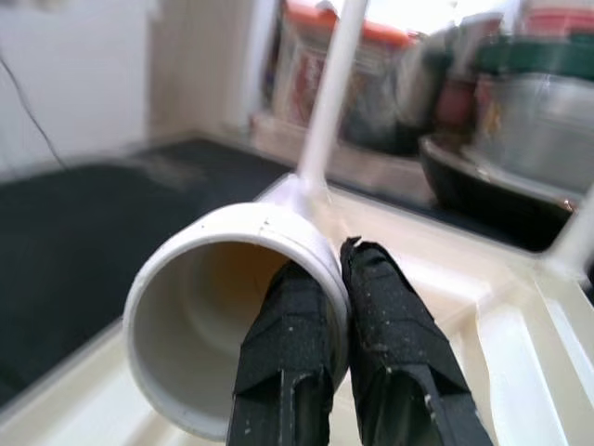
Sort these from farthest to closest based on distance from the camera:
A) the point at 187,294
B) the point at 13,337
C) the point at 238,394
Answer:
1. the point at 13,337
2. the point at 187,294
3. the point at 238,394

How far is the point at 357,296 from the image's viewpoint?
0.240 ft

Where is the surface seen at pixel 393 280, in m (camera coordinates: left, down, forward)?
(-0.018, 0.013, 0.075)

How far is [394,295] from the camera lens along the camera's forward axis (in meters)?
0.071

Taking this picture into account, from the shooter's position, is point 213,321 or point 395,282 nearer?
point 395,282

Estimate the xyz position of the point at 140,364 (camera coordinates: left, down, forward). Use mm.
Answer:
(32, 30, 76)

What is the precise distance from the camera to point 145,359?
0.254 feet

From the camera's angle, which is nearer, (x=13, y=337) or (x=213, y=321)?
(x=213, y=321)

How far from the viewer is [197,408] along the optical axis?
80 mm

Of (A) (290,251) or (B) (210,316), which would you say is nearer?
(A) (290,251)

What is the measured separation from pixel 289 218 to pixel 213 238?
0.066ft

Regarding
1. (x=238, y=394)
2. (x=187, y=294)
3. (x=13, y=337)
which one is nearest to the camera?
(x=238, y=394)

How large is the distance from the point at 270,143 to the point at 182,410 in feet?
3.017

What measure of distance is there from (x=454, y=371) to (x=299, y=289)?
29mm

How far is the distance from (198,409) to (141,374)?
1.5cm

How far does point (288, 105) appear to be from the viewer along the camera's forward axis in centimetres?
96.8

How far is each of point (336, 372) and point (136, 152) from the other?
573mm

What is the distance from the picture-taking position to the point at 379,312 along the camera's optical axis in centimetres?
6.7

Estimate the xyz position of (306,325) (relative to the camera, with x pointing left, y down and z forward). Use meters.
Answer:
(-0.001, 0.018, 0.063)

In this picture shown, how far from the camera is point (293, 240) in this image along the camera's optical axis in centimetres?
7.7

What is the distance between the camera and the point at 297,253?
74 millimetres

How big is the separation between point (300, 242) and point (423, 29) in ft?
3.092

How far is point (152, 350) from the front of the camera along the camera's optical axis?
0.264ft
